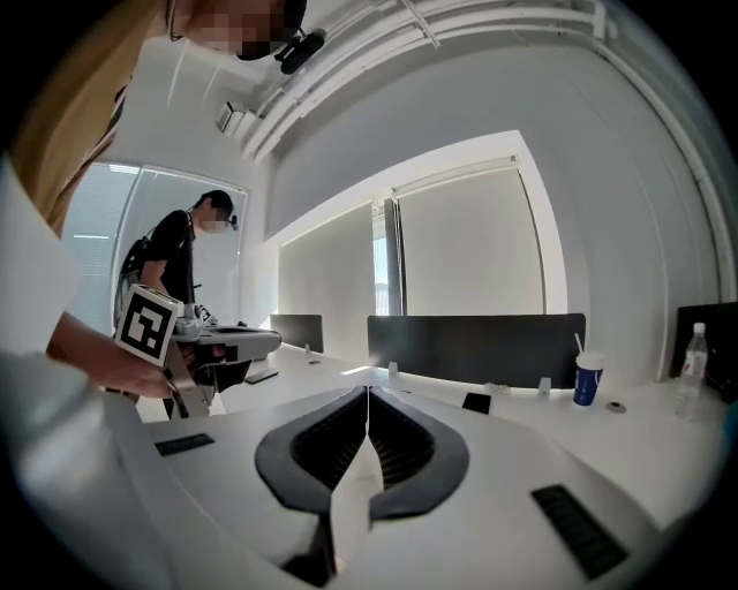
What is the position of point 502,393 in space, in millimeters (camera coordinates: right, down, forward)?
(424, 311, 431)

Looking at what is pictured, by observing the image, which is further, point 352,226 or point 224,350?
point 352,226

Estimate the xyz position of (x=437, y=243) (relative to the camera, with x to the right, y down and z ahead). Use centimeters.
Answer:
(36.5, -28.1, 87.2)

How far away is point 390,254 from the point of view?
1.05 meters

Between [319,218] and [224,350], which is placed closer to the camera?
[224,350]

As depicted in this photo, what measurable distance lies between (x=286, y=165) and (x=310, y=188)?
0.88 metres

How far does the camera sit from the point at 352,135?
1016 mm

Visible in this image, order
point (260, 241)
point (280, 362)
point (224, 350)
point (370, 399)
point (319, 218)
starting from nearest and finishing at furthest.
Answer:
1. point (370, 399)
2. point (224, 350)
3. point (280, 362)
4. point (319, 218)
5. point (260, 241)

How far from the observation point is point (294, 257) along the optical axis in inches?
61.69

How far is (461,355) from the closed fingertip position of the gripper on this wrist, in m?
0.56

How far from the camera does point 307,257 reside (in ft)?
4.72

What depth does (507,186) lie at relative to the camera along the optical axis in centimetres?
64.2

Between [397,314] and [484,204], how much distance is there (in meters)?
0.77

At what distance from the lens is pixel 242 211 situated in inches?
59.84

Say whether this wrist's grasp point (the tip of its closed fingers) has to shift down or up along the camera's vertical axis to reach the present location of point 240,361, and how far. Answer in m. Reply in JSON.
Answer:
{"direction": "down", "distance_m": 0.025}

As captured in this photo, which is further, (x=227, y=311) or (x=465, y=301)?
(x=227, y=311)

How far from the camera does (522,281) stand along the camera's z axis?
0.63m

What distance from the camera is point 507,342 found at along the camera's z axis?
44.8 cm

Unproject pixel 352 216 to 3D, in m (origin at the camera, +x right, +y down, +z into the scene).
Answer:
(-0.121, -0.571, 1.167)

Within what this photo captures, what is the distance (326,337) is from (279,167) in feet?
7.00

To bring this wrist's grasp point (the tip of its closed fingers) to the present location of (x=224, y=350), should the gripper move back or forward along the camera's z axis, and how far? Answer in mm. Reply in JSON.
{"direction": "forward", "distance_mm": 53}

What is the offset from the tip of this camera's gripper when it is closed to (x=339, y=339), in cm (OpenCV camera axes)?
(-19.9, 24.6, 106.9)

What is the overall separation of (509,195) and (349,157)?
3.310 feet

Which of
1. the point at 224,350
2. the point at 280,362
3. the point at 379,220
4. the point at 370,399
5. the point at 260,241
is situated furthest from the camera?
the point at 260,241

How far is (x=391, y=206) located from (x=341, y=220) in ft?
1.27

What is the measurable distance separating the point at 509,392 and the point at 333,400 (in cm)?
62.6

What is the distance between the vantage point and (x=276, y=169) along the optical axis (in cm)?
179.3
